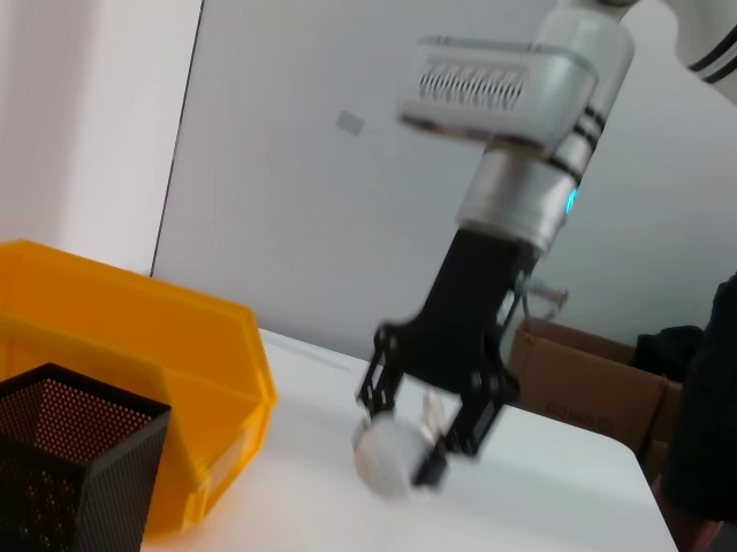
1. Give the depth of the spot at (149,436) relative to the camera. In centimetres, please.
33 centimetres
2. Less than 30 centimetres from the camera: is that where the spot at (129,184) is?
No
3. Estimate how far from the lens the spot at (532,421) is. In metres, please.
0.77 metres
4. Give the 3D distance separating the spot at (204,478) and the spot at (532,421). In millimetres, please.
473 millimetres
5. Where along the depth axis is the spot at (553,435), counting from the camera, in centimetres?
74 centimetres
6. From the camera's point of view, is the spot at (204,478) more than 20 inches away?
No
